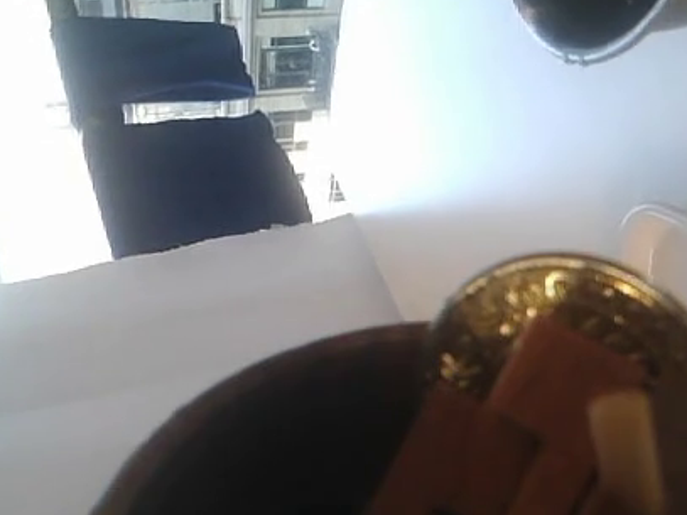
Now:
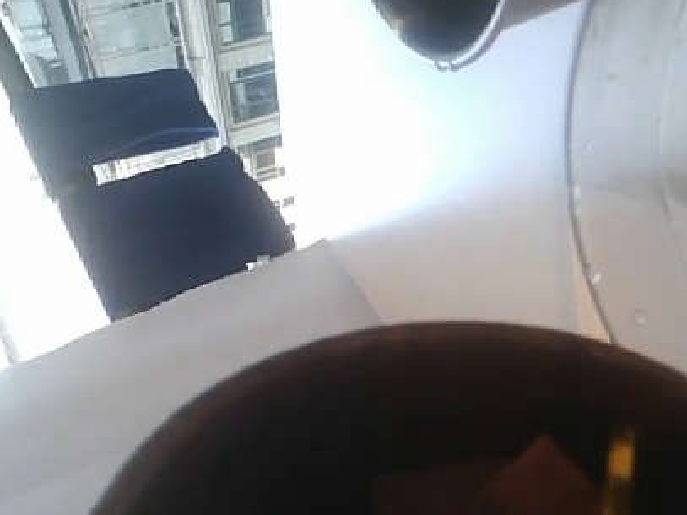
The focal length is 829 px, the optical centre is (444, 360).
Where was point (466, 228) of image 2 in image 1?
[505, 229]
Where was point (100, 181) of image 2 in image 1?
[126, 121]
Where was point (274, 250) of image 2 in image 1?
[288, 220]
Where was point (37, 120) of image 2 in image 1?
[76, 49]
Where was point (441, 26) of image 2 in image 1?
[570, 22]
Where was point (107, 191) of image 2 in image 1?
[131, 132]
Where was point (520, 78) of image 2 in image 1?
[595, 92]
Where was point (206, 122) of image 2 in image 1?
[245, 82]
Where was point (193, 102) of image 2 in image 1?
[233, 59]
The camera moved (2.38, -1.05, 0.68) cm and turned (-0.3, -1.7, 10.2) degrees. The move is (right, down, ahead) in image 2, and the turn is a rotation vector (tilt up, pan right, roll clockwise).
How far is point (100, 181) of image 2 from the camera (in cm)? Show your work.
Same point in image 1: (126, 121)
Lens distortion: small
Corrected for the turn = (126, 121) rotated by (0.3, 1.7, -10.2) degrees = (116, 176)
Disparity in x = 116 - 100 = 16 px
Pixels from centre = 116 - 444 = -328 px
Depth = (focal length × move right - pixels from centre × move ahead) / disparity = (829 × 2.38 - (-328) × 0.68) / 16 = (1973.02 - (-223.04)) / 16 = 2196.06 / 16 = 137.3 cm
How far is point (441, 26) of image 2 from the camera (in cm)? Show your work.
Same point in image 1: (570, 22)
Lens distortion: small
Corrected for the turn = (570, 22) rotated by (0.3, 1.7, -10.2) degrees = (533, -4)
Disparity in x = 533 - 441 = 92 px
Pixels from centre = 533 - 444 = 89 px
Depth = (focal length × move right - pixels from centre × move ahead) / disparity = (829 × 2.38 - 89 × 0.68) / 92 = (1973.02 - 60.52) / 92 = 1912.5 / 92 = 20.8 cm
